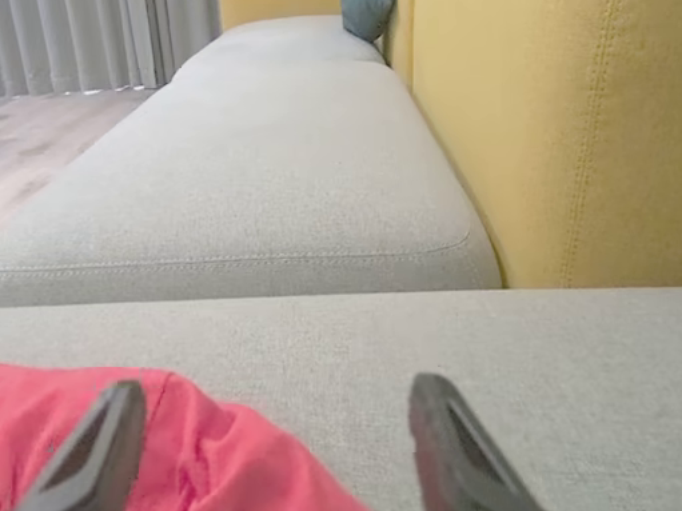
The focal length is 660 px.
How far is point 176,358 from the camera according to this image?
37.7 centimetres

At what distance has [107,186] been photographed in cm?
76.6

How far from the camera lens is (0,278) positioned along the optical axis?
639mm

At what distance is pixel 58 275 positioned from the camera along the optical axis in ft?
2.084

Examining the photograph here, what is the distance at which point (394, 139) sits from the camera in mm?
936

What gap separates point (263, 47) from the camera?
1.924m

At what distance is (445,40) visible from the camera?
111.6cm

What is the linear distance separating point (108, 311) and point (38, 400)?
0.274 metres

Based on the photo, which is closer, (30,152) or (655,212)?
(655,212)

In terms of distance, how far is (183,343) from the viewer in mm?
396

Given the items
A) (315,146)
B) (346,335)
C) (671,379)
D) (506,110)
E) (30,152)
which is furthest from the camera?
(30,152)

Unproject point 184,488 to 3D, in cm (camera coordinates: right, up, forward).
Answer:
(-4.6, -6.9, 18.3)

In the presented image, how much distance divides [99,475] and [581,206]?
55.4 cm

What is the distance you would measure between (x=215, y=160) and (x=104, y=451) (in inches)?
29.58

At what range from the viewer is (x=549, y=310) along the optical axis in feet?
1.435

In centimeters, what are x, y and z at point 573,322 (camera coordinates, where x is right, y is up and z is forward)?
(14.2, -4.2, 41.9)

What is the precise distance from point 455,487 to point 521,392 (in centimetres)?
27.0

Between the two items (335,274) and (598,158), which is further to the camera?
(335,274)

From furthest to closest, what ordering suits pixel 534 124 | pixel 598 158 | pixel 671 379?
pixel 534 124 > pixel 598 158 > pixel 671 379

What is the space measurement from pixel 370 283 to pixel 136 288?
227 millimetres

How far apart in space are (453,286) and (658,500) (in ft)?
1.271

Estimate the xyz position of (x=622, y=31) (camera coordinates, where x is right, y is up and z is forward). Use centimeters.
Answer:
(20.3, 16.1, 52.6)

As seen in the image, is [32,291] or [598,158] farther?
[32,291]
